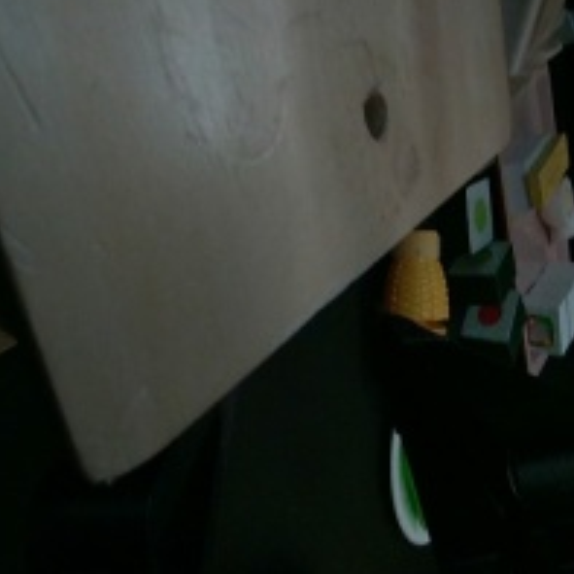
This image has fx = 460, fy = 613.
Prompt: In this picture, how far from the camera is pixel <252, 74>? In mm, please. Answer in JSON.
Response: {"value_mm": 73}

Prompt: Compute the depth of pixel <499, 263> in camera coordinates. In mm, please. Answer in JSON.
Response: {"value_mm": 315}

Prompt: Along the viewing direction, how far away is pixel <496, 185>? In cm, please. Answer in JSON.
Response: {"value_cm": 38.7}

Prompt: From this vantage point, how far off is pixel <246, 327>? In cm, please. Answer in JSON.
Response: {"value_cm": 7.3}

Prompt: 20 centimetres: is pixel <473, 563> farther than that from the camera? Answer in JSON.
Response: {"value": false}

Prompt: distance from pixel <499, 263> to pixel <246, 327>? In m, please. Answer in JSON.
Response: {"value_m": 0.288}

